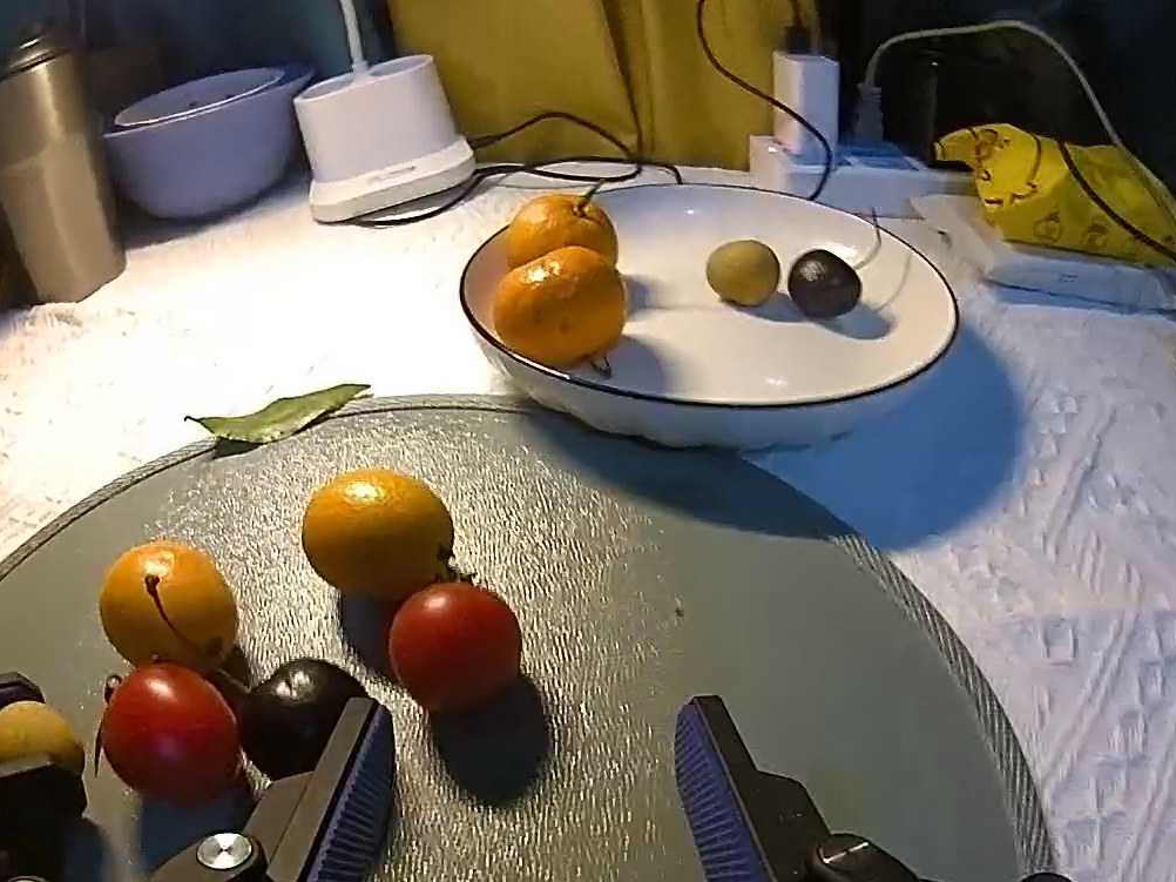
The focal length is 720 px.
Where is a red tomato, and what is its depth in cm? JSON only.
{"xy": [453, 645], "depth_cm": 14.1}
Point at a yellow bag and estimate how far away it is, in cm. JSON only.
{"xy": [1059, 195], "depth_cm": 23.8}
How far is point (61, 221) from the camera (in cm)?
32.0
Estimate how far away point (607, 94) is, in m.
0.395
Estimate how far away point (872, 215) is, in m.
0.336
